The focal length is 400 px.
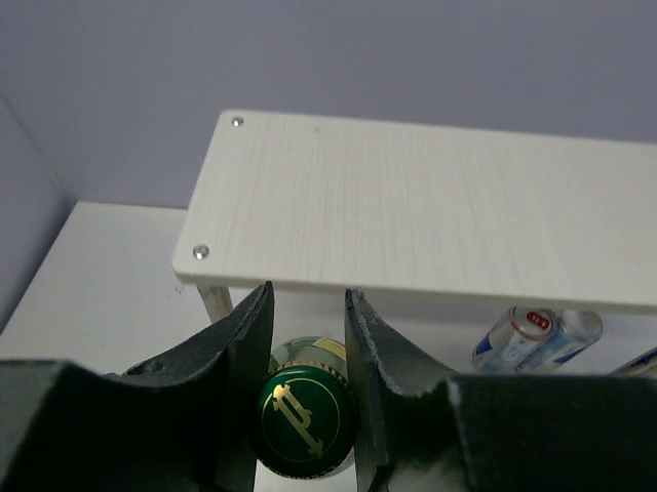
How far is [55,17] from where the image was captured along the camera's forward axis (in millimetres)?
500

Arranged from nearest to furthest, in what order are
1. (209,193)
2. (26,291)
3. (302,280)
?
1. (302,280)
2. (209,193)
3. (26,291)

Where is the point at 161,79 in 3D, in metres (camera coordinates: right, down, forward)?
(-0.233, -0.239, 0.562)

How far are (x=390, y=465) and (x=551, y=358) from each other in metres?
0.51

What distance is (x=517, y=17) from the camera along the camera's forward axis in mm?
477

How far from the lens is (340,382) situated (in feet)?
0.32

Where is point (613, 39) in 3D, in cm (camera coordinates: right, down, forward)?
(35.6, -26.0, 49.4)

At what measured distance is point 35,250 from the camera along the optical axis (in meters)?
0.69

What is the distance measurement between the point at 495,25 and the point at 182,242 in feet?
1.48

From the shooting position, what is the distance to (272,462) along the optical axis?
91 mm

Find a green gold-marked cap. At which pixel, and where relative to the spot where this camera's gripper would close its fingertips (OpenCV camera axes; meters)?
[304, 420], offset (0.001, 0.022, -0.057)

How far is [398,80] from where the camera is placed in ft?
1.80

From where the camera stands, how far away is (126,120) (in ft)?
2.04

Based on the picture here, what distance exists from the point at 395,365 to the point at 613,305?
1.000 feet

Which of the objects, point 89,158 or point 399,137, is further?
point 89,158

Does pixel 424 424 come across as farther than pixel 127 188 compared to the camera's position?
No

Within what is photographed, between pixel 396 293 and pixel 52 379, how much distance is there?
0.28m

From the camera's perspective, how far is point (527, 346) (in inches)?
18.17
